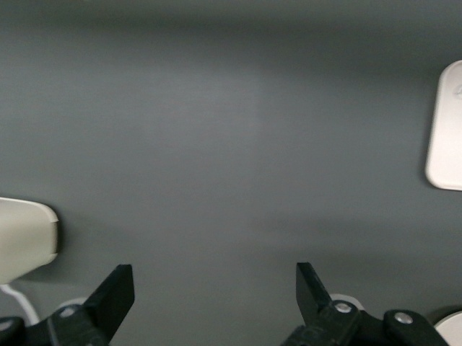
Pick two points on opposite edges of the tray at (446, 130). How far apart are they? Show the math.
Real size ≈ 20.6 cm
Edges: (443, 71), (443, 189)
Size in pixels = 189 - 71 = 118 px
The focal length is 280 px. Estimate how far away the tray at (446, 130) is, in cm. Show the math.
Distance = focal length × real size / size in pixels = 280 × 20.6 / 118 = 48.9 cm
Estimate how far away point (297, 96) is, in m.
0.515
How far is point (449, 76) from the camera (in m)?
0.479
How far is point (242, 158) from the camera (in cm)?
53.8
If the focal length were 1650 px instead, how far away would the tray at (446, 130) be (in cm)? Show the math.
Distance = focal length × real size / size in pixels = 1650 × 20.6 / 118 = 288.1 cm
